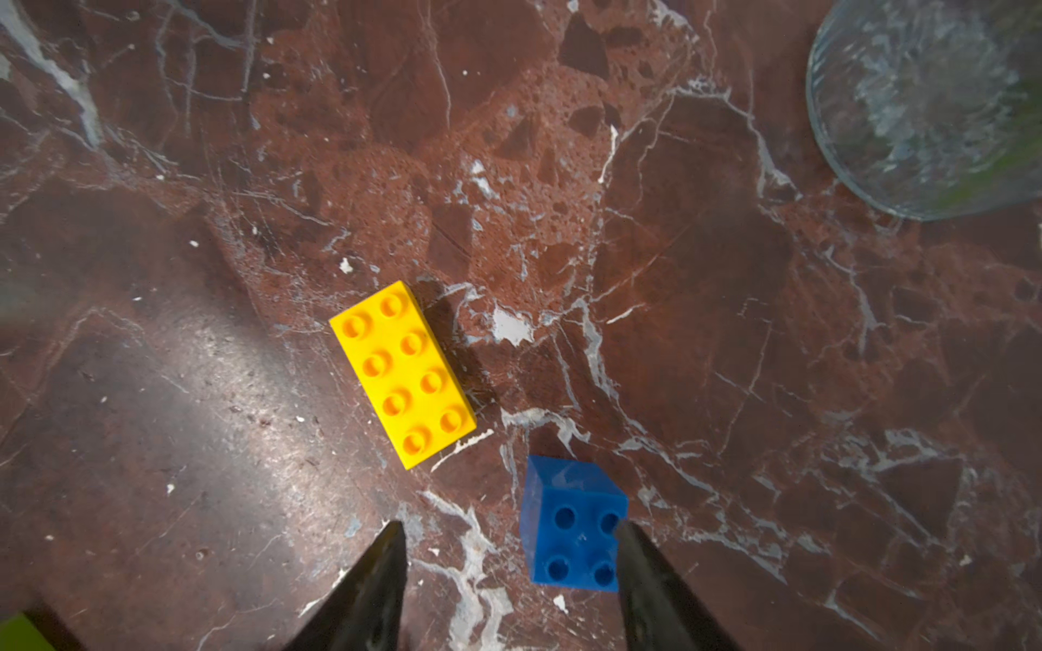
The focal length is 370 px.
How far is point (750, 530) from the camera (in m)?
0.17
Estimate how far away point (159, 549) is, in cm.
15.4
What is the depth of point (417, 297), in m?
0.17
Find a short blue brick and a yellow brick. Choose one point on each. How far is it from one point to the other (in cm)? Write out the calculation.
Short blue brick: pixel (573, 505), depth ~ 12.9 cm
Yellow brick: pixel (385, 335), depth ~ 14.7 cm
Offset across the image ~ 9.1 cm
Depth offset = 14.7 - 12.9 = 1.8 cm
Distance = sqrt(offset across the image**2 + depth offset**2) = sqrt(9.1**2 + 1.8**2) = 9.3 cm
